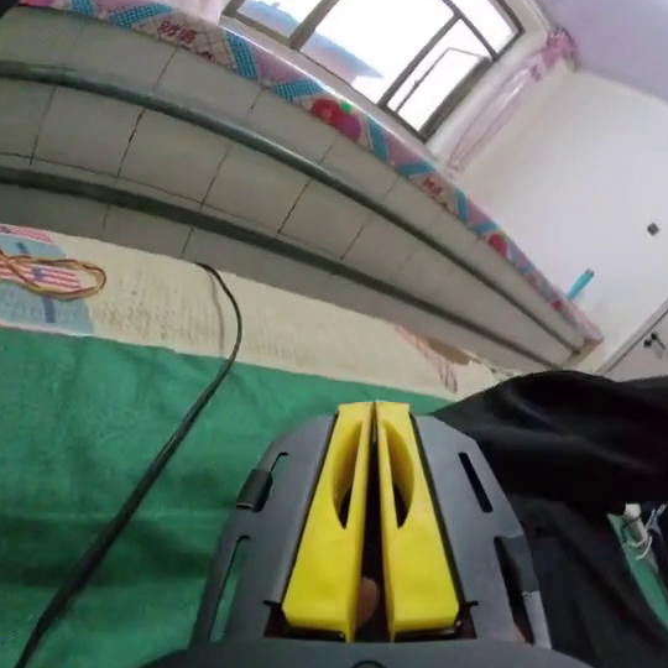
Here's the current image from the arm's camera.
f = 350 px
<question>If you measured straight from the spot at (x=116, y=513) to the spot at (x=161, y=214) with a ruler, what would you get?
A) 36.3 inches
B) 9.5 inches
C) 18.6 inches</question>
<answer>A)</answer>
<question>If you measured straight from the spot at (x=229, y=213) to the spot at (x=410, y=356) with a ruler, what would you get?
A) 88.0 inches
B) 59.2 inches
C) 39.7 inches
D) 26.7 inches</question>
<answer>D)</answer>
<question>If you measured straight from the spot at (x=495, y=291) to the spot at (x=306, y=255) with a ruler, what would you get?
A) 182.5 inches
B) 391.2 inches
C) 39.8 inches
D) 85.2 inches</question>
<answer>C)</answer>
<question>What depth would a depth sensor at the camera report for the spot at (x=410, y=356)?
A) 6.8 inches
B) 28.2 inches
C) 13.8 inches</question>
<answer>B)</answer>
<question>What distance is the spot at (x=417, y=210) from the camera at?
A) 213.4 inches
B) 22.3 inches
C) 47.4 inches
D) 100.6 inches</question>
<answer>C)</answer>
